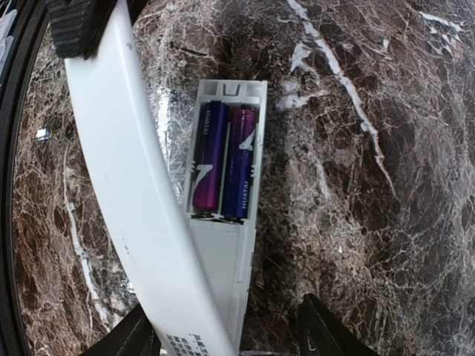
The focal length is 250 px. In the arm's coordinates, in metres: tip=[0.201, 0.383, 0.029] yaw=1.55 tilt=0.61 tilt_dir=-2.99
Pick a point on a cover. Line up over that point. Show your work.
Cover: pixel (126, 185)
Where the gripper would land: (231, 307)
Offset right in the image ≈ -0.020 m
Offset up in the image ≈ 0.045 m
Image right, in the arm's axes = (cos(yaw), sin(yaw)) = (cos(1.55), sin(1.55)) = (0.021, 1.000)
Image up, in the arm's axes = (-sin(yaw), cos(yaw)) = (-1.000, 0.021)
Move = offset right · image right + offset up · image up = -0.020 · (0.021, 1.000) + 0.045 · (-1.000, 0.021) = (-0.045, -0.019) m
Goal = tip + move = (0.201, 0.383) + (-0.045, -0.019) = (0.156, 0.364) m
Length of the move = √((-0.045)² + (-0.019)²) = 0.049 m
Lined up already (within 0.02 m)? 0.049 ≥ 0.02, so no
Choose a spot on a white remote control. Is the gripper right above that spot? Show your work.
White remote control: pixel (223, 267)
Where the gripper would land: (231, 307)
Offset right in the image ≈ -0.002 m
Offset up in the image ≈ 0.018 m
Image right, in the arm's axes = (cos(yaw), sin(yaw)) = (cos(1.55), sin(1.55)) = (0.021, 1.000)
Image up, in the arm's axes = (-sin(yaw), cos(yaw)) = (-1.000, 0.021)
Move = offset right · image right + offset up · image up = -0.002 · (0.021, 1.000) + 0.018 · (-1.000, 0.021) = (-0.018, -0.002) m
Goal = tip + move = (0.201, 0.383) + (-0.018, -0.002) = (0.183, 0.381) m
Length of the move = √((-0.018)² + (-0.002)²) = 0.018 m
Lined up (within 0.02 m)? 0.018 < 0.02, so yes
